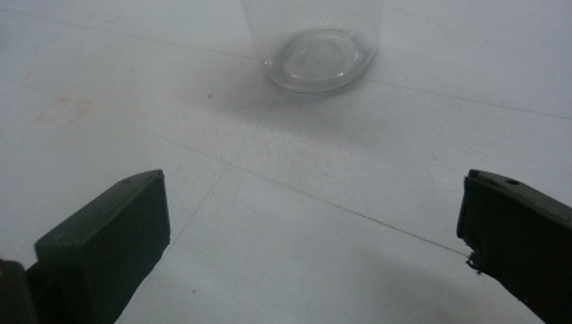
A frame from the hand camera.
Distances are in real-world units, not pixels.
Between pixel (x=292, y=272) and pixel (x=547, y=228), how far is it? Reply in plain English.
Pixel (x=547, y=228) and pixel (x=292, y=272) are 10.0 centimetres apart.
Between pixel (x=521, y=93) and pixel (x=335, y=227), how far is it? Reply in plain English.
Pixel (x=335, y=227) and pixel (x=521, y=93) are 13.5 centimetres apart.
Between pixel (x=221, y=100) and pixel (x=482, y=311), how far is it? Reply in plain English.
Pixel (x=482, y=311) and pixel (x=221, y=100) are 19.1 centimetres apart.
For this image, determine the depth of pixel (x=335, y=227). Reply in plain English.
Seen from the camera, pixel (x=335, y=227) lies at a depth of 14.6 centimetres.
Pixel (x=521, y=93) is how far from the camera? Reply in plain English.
From the viewpoint of this photo, pixel (x=521, y=93) is 16.9 centimetres away.
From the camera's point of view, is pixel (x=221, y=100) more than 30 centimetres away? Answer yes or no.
no
